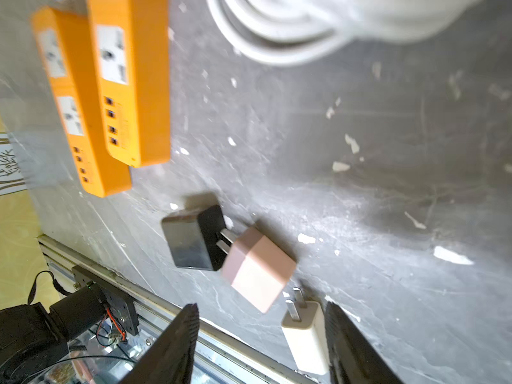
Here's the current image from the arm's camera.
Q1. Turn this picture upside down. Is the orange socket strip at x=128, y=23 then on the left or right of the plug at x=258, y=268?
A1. right

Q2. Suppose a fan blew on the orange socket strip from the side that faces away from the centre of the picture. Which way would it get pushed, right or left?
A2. right

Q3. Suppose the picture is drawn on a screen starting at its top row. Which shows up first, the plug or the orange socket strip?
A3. the orange socket strip

